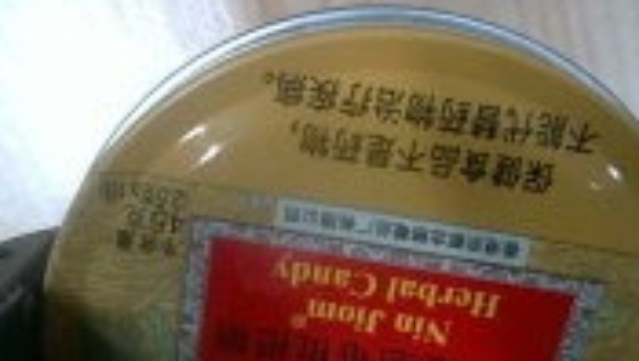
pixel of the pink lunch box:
No pink lunch box in view
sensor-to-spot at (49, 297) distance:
3.1 inches
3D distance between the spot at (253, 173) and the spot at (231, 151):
0.1 inches
